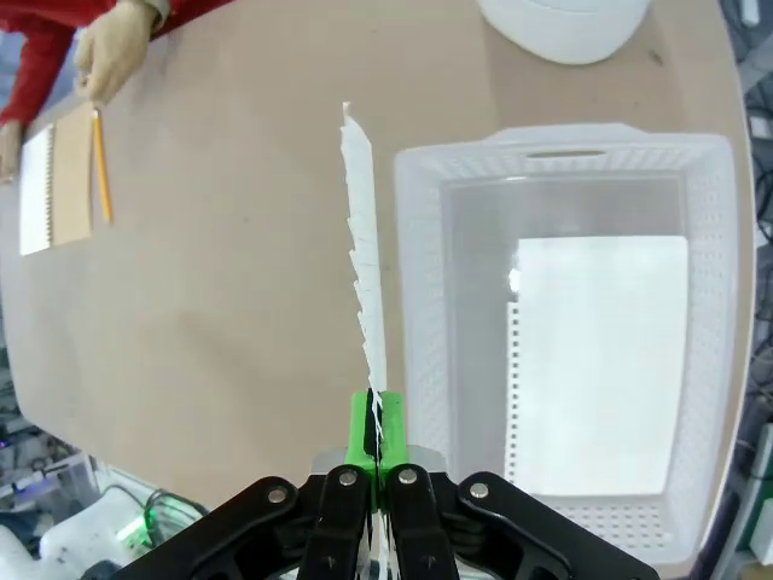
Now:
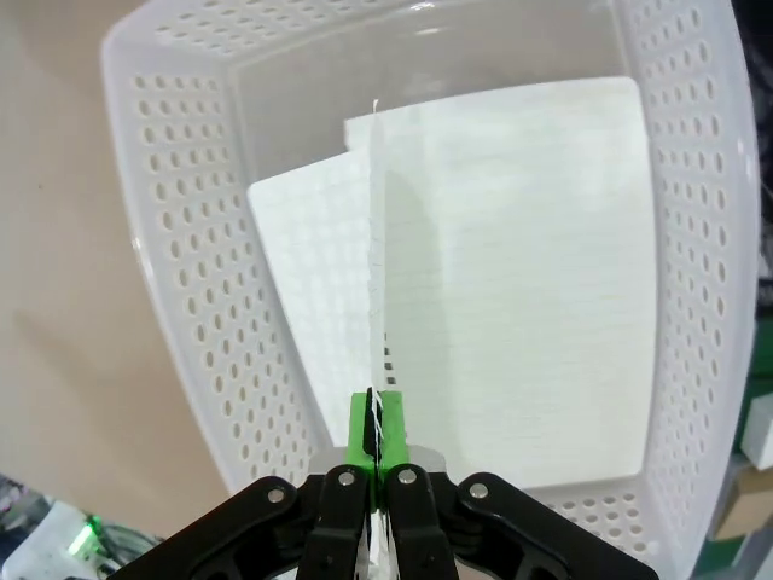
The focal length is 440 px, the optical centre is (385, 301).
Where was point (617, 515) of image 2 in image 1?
[644, 517]
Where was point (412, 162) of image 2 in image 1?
[553, 272]
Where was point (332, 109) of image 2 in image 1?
[510, 230]
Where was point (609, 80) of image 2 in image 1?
[671, 238]
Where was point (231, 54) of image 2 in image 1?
[450, 178]
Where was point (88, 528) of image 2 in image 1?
[141, 520]
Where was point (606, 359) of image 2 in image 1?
[648, 408]
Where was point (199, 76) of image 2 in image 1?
[432, 189]
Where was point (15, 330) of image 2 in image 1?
[172, 326]
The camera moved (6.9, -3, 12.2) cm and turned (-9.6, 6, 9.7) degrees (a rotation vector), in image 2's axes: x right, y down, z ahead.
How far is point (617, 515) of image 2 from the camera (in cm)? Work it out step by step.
In image 1: (644, 517)
Lens distortion: too large to triangulate
Depth by eye ≈ 19.7 cm
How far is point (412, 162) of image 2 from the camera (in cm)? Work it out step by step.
In image 1: (553, 272)
Lens distortion: too large to triangulate
Depth by eye ≈ 18.6 cm
